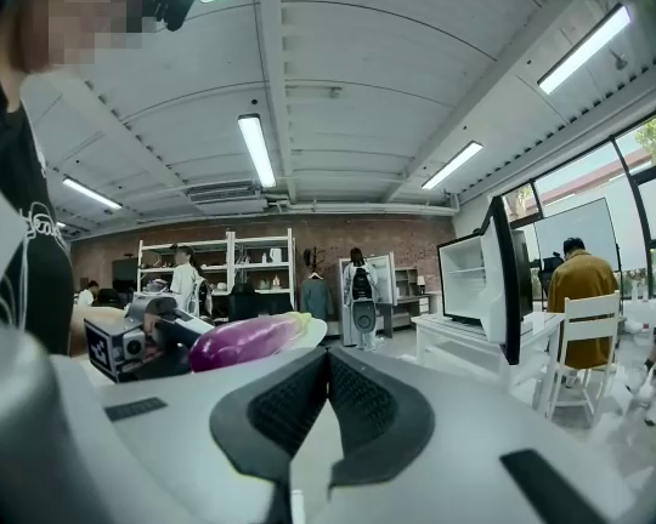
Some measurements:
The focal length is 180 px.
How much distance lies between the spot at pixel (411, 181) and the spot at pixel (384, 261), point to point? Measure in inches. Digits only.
69.7
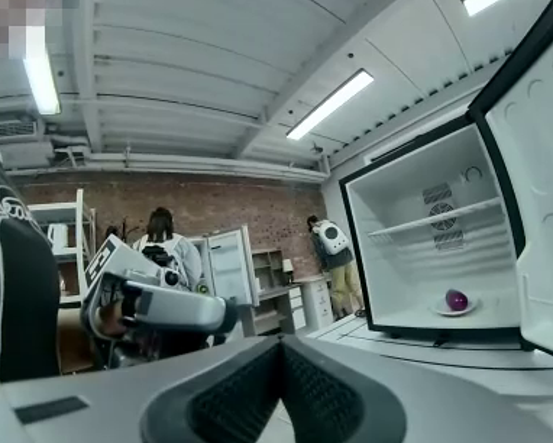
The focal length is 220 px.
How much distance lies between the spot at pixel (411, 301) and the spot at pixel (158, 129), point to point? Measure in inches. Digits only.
122.0
